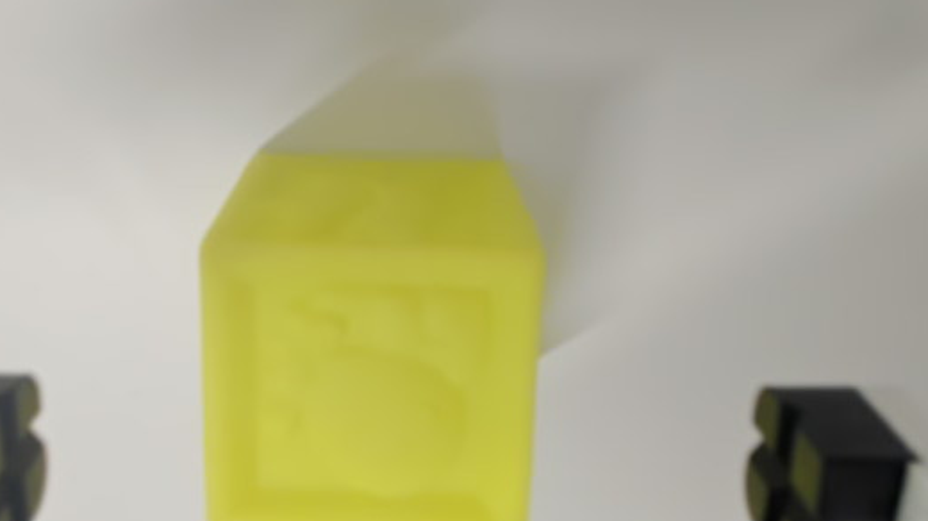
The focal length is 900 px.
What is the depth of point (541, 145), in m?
0.19
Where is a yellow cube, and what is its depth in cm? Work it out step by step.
Pixel: (373, 286)
Edge pixels: (203, 344), (537, 353)
Span in the image = √((537 - 203)² + (353 - 344)²) = 334 px
Physical span ≈ 5.3 cm
Distance = focal length · physical span / span in the image = 900 · 5.3 / 334 = 14.3 cm
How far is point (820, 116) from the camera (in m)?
0.19
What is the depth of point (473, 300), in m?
0.14
